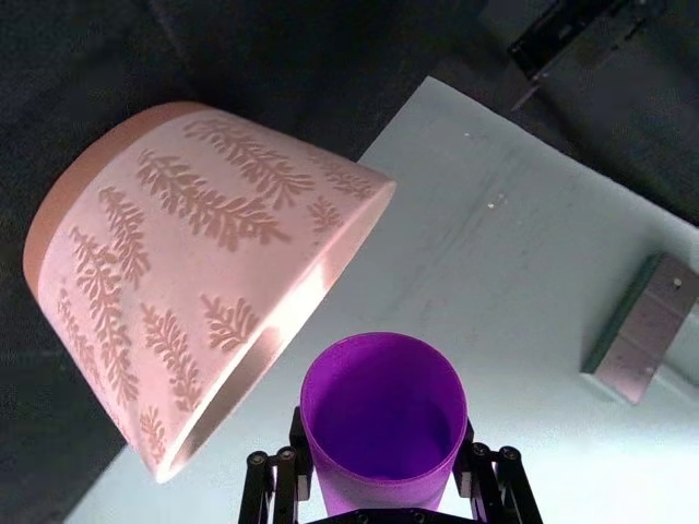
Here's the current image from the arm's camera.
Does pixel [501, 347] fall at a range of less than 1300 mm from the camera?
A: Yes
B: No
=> A
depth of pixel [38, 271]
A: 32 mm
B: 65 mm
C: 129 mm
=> C
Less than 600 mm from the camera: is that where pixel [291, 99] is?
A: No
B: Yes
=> B
